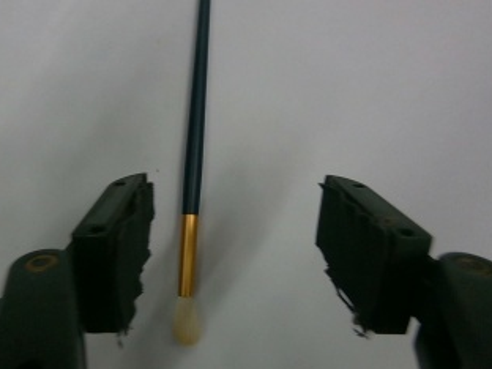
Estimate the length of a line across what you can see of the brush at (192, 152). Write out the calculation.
True size ≈ 14.2 cm
Edges: (186, 344), (196, 37)
Size in the image = sqrt((196 - 186)^2 + (344 - 37)^2) = 307 px
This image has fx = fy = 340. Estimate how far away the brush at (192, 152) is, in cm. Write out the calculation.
Depth = focal length * true size / size in the image = 340 * 14.2 / 307 = 15.7 cm
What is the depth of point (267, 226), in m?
0.158
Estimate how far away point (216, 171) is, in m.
0.159
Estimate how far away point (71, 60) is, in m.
0.161
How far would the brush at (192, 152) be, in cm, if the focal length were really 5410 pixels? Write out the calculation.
Depth = focal length * true size / size in the image = 5410 * 14.2 / 307 = 250.2 cm
